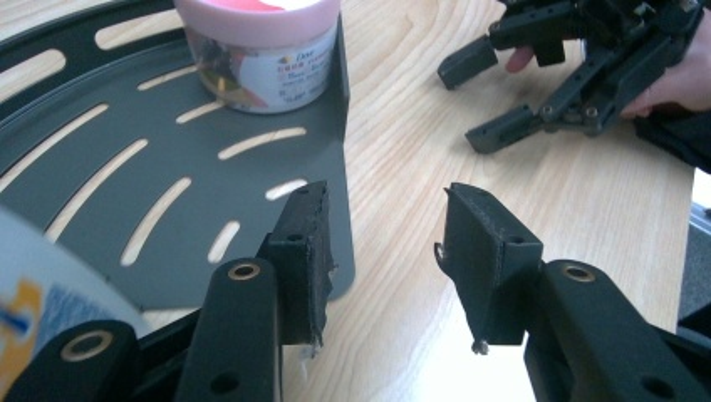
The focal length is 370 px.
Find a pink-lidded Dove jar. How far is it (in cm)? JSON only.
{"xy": [260, 41], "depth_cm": 18.9}
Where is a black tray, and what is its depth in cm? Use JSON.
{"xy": [166, 149], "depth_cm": 21.3}
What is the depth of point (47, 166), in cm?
19.8
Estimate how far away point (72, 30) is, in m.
0.211
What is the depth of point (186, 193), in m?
0.200
